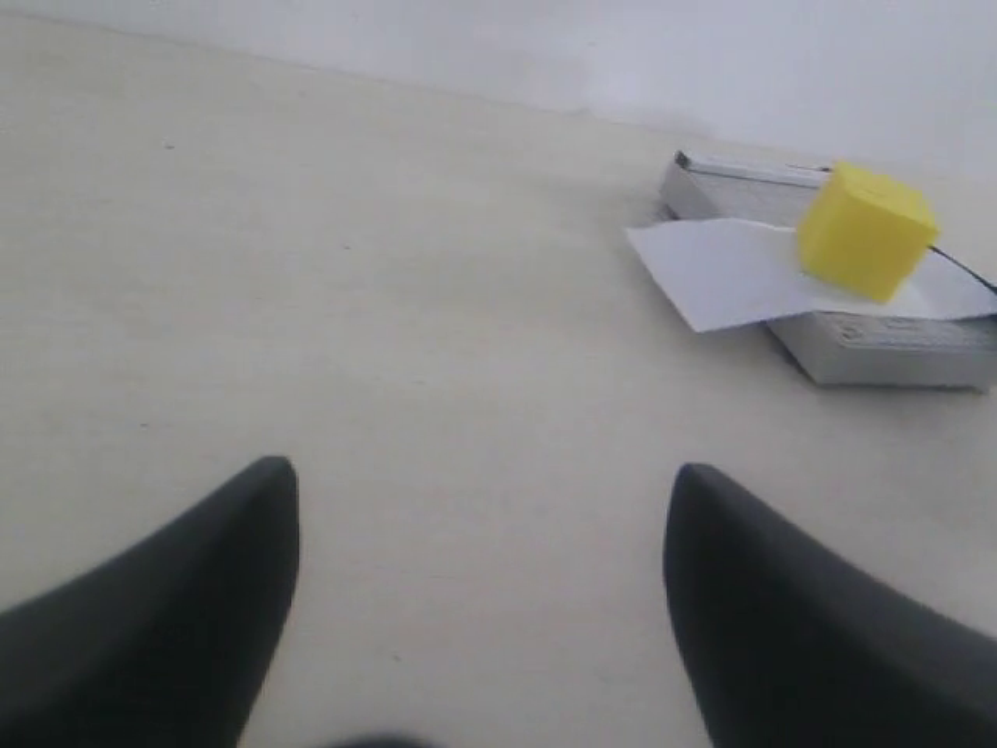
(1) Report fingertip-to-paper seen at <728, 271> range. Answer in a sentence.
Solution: The paper seen at <728, 271> is located 0.414 m from the end effector's fingertips.
